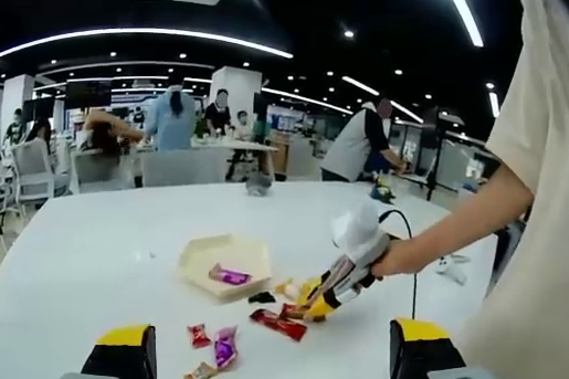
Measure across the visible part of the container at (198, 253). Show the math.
Actual size ≈ 19.7 cm
Opposite edges: (179, 274), (269, 262)
Size in pixels = √((269 − 179)² + (274 − 262)²) = 91 px
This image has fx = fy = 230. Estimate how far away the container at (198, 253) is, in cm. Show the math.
Distance = focal length × actual size / size in pixels = 230 × 19.7 / 91 = 49.8 cm
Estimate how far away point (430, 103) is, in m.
4.339
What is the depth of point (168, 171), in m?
1.112
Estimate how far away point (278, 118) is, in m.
5.599
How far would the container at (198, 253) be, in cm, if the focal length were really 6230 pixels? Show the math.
Distance = focal length × actual size / size in pixels = 6230 × 19.7 / 91 = 1348.7 cm
